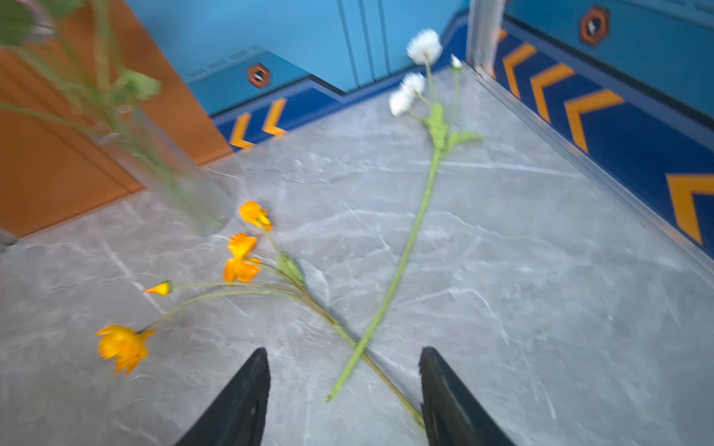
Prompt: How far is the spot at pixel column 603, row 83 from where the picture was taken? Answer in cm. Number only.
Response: 37.4

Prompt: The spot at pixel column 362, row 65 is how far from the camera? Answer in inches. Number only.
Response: 21.3

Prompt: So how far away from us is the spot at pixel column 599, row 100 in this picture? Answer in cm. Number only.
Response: 38.6

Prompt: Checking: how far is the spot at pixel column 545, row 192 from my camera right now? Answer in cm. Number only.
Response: 35.6

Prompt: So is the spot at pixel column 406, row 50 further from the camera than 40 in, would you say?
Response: no

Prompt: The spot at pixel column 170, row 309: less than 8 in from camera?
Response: no

